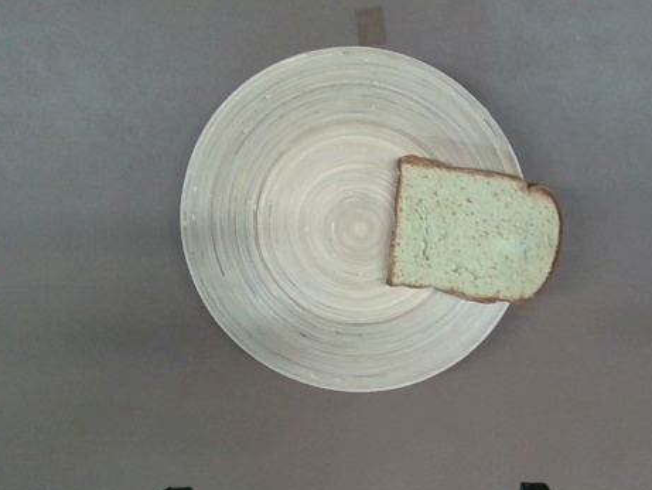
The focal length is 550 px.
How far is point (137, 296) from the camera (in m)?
0.537
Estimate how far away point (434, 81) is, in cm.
45.1
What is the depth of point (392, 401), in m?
0.562
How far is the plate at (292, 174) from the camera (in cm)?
49.5
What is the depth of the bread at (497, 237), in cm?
46.6
